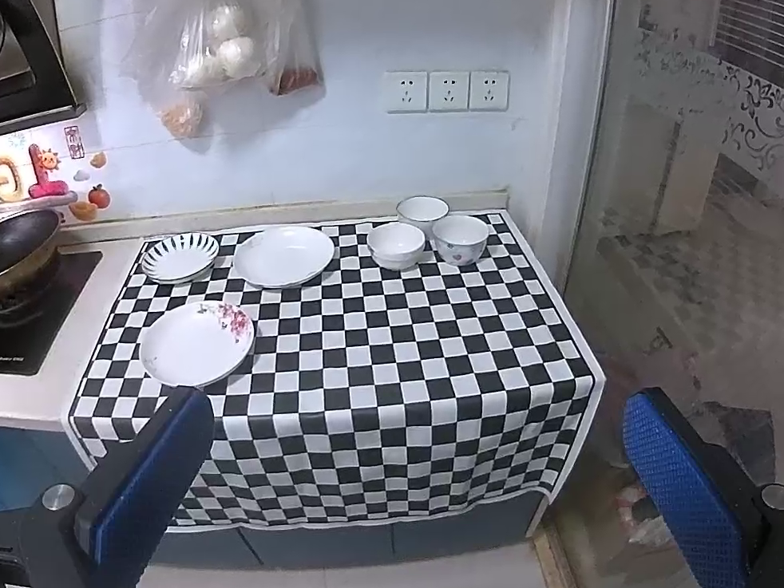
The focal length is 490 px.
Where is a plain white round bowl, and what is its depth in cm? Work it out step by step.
Location: (397, 245)
Endpoints: (369, 246), (425, 246)
Span in the image = 425 - 369 = 56 px
Physical span ~ 11.5 cm
Distance from the camera = focal length * physical span / span in the image = 490 * 11.5 / 56 = 100.6 cm
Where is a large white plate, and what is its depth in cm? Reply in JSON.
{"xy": [197, 342], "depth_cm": 79.0}
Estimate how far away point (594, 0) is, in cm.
80.3
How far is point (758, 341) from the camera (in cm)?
52.2
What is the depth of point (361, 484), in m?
0.781
